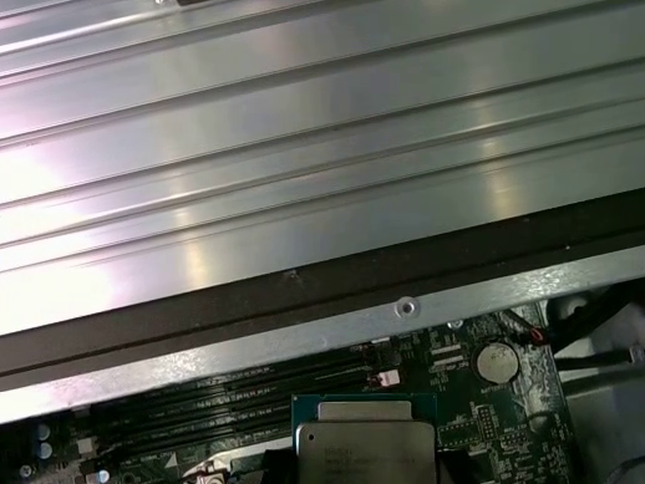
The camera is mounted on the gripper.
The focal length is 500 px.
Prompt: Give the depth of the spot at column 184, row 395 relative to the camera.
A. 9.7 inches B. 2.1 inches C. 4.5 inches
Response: A.

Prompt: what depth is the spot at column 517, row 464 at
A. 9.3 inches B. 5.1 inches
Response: A.

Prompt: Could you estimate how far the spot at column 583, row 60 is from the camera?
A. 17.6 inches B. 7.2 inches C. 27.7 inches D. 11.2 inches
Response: D.

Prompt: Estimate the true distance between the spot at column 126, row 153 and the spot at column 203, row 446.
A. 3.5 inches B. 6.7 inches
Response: B.

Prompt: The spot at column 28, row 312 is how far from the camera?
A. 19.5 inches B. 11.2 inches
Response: B.

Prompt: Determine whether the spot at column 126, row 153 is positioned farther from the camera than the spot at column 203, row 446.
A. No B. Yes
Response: B.

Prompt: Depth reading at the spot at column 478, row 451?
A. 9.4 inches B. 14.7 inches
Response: A.

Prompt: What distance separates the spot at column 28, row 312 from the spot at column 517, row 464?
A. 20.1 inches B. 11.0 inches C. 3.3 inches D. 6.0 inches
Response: B.

